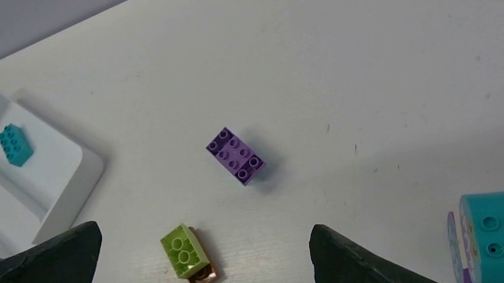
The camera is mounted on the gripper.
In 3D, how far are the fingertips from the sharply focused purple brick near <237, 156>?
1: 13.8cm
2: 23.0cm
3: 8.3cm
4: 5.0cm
2

